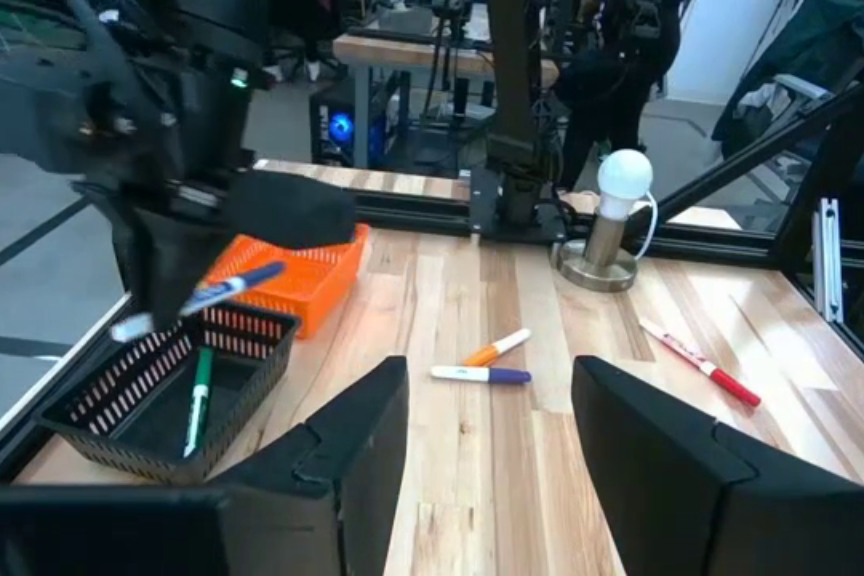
Give the 3D coordinates of the round white bulb relative to the camera origin, in cm, with the axis convention x right, y down, z forward.
=> (18.8, -12.7, 55.1)
